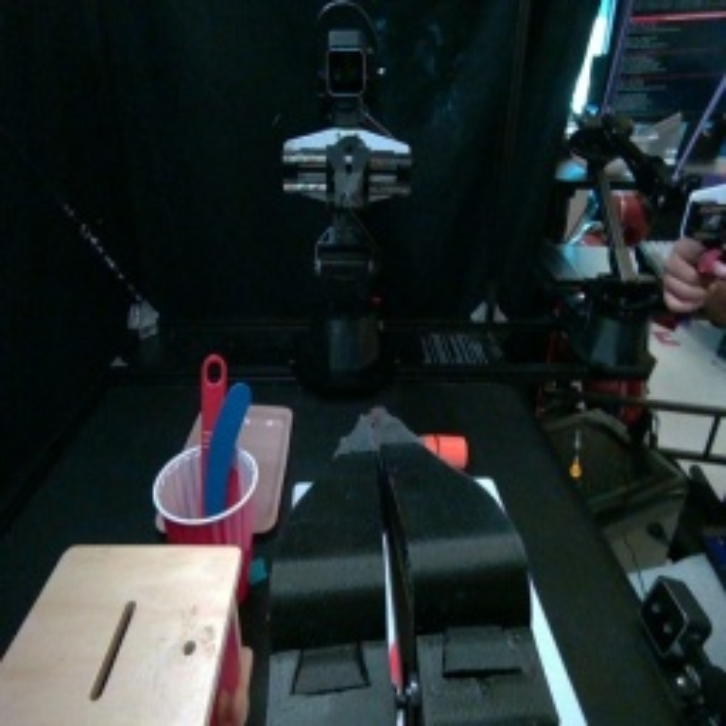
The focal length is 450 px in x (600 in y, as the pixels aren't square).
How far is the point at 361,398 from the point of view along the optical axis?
0.60 m

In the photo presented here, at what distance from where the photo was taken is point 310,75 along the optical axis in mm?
710
